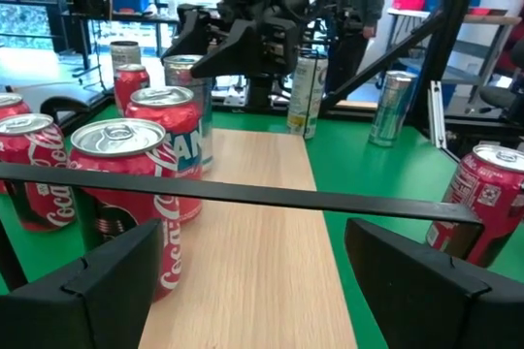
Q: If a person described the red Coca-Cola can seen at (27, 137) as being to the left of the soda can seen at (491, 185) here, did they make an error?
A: no
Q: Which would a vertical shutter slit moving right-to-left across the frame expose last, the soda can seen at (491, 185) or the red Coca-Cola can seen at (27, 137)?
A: the red Coca-Cola can
